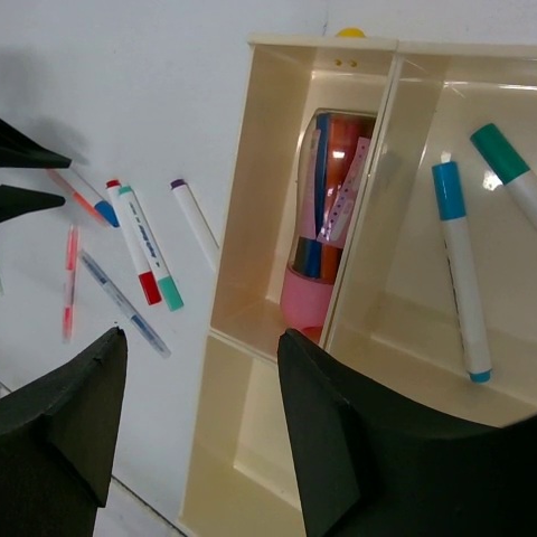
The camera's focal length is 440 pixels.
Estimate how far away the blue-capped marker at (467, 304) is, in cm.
23.9
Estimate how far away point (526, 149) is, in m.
0.21
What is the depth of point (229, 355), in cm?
30.4
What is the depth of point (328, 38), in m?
0.19
